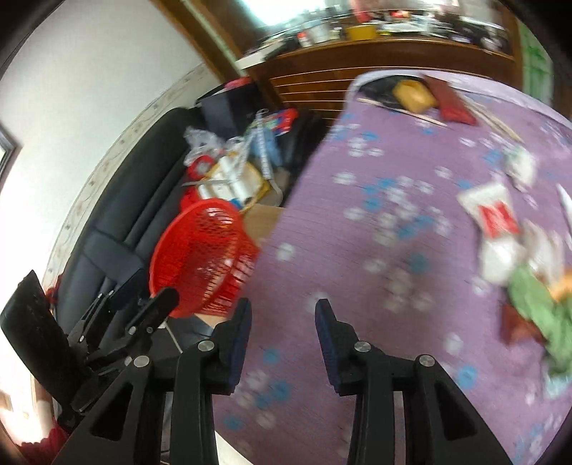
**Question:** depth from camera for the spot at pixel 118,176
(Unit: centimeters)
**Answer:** 86.9 cm.

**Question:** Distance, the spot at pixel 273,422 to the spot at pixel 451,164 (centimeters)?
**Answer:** 40.7 cm.

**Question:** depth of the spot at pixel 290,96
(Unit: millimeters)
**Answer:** 912 mm.

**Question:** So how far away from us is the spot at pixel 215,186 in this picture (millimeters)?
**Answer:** 880 mm.

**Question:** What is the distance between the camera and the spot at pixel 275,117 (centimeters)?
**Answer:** 92.5 cm.

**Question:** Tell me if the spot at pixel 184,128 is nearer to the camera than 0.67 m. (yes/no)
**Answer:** No.

